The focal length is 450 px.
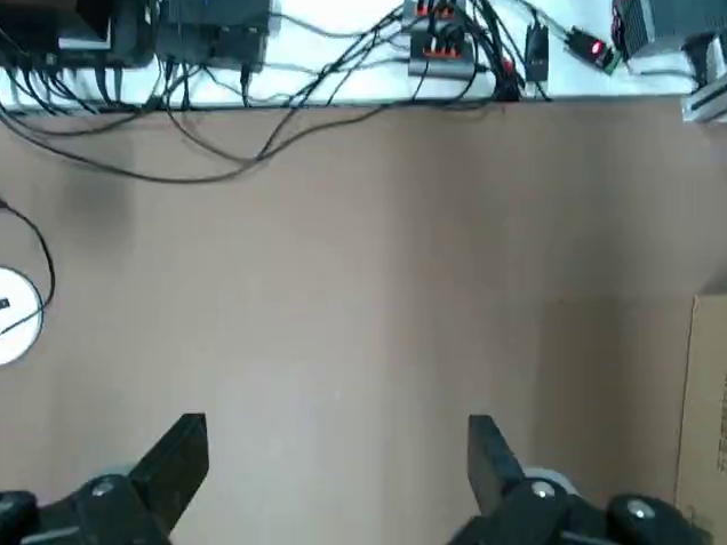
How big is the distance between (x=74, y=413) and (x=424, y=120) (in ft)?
2.147

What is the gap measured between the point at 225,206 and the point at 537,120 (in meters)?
0.477

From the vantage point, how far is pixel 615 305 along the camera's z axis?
0.637 meters

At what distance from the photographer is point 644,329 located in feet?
2.083

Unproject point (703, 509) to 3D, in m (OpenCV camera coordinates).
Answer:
(0.464, 0.323, 0.596)

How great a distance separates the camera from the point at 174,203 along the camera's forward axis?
25.34 inches

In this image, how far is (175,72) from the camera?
651mm

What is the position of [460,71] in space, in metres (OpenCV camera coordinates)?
(0.141, -0.293, 0.646)

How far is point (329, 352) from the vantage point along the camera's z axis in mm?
628

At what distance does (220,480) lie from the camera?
613 mm

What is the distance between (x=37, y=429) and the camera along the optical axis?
24.26 inches

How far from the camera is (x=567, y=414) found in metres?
0.624

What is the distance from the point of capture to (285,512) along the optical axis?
24.02 inches

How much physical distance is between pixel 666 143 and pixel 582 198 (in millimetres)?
155

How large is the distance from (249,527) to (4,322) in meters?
0.450

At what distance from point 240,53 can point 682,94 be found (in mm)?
659

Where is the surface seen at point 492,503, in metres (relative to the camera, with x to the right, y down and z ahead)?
(0.031, 0.057, 0.107)

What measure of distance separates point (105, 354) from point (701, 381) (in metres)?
0.839
